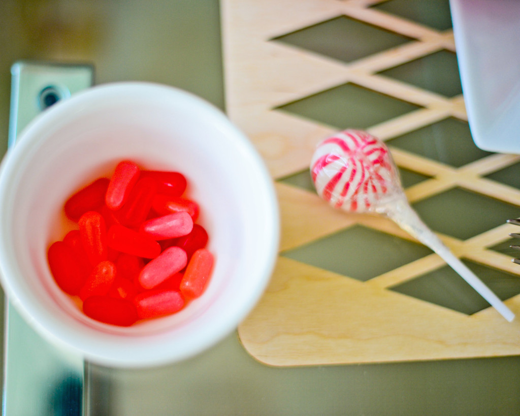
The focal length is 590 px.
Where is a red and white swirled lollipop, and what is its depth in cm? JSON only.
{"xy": [382, 193], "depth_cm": 20.3}
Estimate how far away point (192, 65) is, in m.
0.223
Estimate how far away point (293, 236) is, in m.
0.209
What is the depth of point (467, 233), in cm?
21.9
